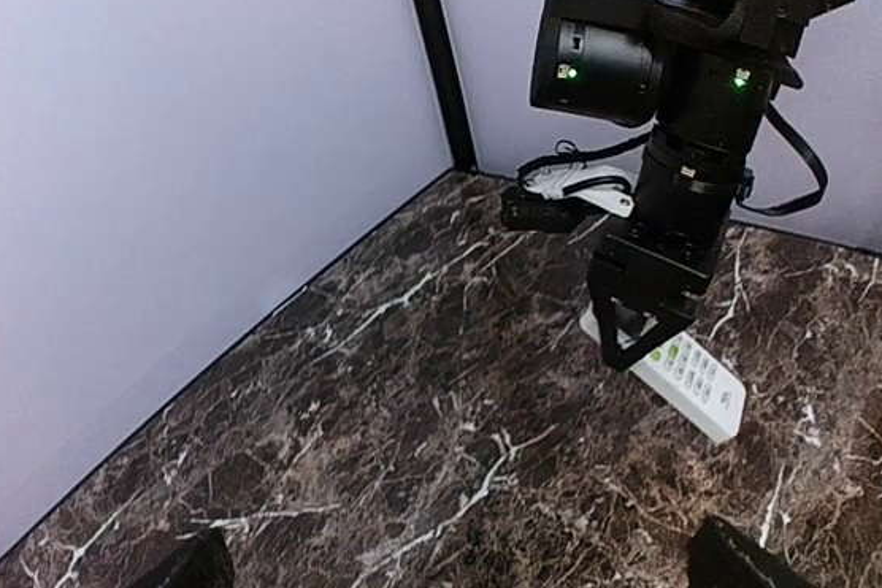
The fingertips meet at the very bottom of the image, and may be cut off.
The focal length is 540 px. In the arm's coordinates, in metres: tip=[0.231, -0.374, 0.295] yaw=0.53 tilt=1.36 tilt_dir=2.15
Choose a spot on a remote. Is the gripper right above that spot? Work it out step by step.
Remote: at (679, 370)
Where the gripper would land: below the image
Offset right in the image ≈ 0.114 m
Offset up in the image ≈ 0.194 m
Image right, in the arm's axes = (cos(yaw), sin(yaw)) = (cos(0.53), sin(0.53)) = (0.863, 0.506)
Image up, in the arm's axes = (-sin(yaw), cos(yaw)) = (-0.506, 0.863)
Move = offset right × image right + offset up × image up = 0.114 × (0.863, 0.506) + 0.194 × (-0.506, 0.863) = (0.000, 0.225) m
New position = tip + move = (0.231, -0.374) + (0.000, 0.225) = (0.231, -0.149) m
Length of the move = √(0.000² + 0.225²) = 0.225 m
Lined up (within 0.02 m)? 0.225 ≥ 0.02, so no
